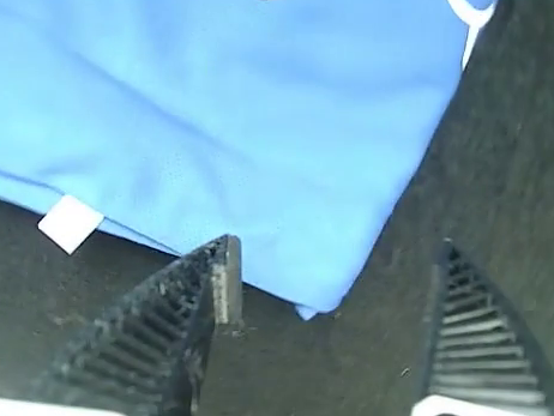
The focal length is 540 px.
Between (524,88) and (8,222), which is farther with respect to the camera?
(8,222)

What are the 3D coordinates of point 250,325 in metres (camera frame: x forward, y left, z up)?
(0.246, 0.012, -0.052)

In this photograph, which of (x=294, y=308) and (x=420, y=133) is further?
(x=294, y=308)

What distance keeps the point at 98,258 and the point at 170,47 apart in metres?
0.104

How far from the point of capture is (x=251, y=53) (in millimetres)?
195

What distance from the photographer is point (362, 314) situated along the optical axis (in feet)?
0.788

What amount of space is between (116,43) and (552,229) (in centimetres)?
17.9

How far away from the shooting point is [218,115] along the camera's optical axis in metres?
0.202

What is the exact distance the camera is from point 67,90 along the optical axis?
8.03 inches

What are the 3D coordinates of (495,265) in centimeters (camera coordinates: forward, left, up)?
(22.4, -8.7, -2.3)

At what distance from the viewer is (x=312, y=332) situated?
0.246m

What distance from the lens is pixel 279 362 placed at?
0.257 metres

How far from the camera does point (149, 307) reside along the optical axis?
0.104 m

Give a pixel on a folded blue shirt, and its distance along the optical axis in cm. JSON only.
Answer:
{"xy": [175, 68], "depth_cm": 19.9}

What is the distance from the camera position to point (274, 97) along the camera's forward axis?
19.9 centimetres

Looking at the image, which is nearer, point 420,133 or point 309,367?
point 420,133

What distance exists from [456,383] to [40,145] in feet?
0.597

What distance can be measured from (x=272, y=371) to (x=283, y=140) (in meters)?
0.115
